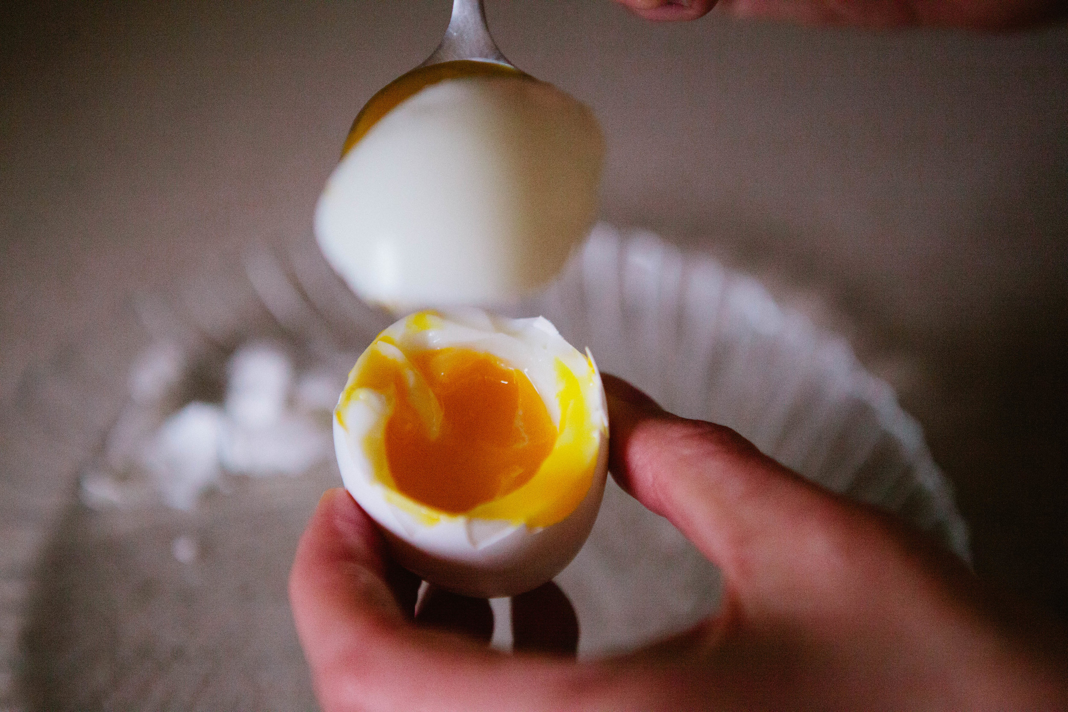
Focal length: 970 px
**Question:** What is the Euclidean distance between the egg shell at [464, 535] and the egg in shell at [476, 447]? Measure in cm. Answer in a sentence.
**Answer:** The direct distance between the egg shell at [464, 535] and the egg in shell at [476, 447] works out to 2.0 cm.

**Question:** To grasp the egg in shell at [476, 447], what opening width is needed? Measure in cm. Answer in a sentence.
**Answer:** The true width of the egg in shell at [476, 447] is 4.2 cm.

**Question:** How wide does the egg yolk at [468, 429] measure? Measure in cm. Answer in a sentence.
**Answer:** For the egg yolk at [468, 429], the width is 2.7 cm.

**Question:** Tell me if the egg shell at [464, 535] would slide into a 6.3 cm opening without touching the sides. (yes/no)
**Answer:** Yes.

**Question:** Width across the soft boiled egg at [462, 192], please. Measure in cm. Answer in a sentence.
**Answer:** The physical width of the soft boiled egg at [462, 192] comes out to 4.4 cm.

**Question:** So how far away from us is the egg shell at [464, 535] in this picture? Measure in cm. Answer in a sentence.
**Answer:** The z-distance from the camera to the egg shell at [464, 535] is 13.7 cm.

